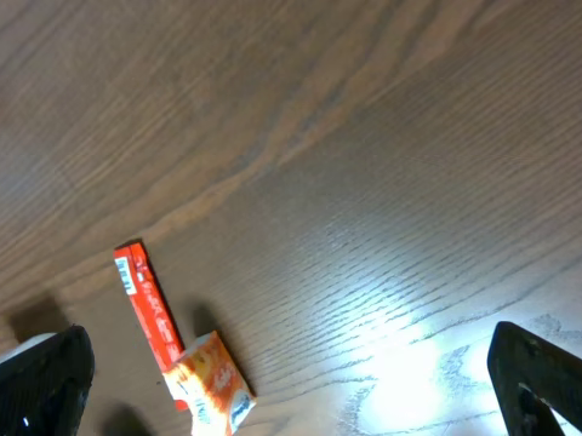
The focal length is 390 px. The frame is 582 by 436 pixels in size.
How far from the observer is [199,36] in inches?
11.09

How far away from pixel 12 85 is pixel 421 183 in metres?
0.352

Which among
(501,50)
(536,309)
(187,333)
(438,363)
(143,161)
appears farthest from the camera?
(187,333)

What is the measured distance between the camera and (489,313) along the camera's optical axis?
0.272 meters

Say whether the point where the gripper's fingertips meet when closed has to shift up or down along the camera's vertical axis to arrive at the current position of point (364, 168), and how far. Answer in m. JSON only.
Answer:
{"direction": "up", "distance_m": 0.068}

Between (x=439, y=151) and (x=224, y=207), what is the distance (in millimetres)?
160

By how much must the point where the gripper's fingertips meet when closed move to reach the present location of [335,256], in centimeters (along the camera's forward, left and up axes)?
(19.7, -3.5, 0.6)

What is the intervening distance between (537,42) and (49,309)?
45.9 cm

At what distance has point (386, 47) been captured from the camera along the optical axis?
0.820ft

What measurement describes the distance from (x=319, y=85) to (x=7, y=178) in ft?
1.004

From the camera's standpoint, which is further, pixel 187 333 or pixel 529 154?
pixel 187 333

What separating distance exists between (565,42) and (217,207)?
248mm

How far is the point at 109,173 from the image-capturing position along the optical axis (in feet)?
1.082

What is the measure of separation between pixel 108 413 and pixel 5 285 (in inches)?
6.66

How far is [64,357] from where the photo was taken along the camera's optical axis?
84 mm

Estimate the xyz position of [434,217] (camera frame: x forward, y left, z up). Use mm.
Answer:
(266, -97, 0)

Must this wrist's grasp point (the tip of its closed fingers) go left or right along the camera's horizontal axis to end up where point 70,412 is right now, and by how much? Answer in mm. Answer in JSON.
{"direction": "left", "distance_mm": 47}

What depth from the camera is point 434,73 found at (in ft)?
0.808

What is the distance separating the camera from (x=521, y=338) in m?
0.084

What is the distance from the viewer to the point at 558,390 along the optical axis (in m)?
0.073

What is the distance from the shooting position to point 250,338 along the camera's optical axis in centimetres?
32.9

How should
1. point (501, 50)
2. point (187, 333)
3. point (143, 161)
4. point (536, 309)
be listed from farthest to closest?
point (187, 333) → point (143, 161) → point (536, 309) → point (501, 50)

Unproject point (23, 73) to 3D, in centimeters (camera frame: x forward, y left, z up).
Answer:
(33.1, 23.0, 12.5)

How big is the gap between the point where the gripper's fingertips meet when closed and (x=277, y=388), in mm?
262

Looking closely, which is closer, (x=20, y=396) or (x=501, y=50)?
(x=20, y=396)

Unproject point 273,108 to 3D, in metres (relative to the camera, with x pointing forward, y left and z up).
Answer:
(0.279, 0.013, 0.078)

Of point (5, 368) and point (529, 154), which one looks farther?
point (529, 154)
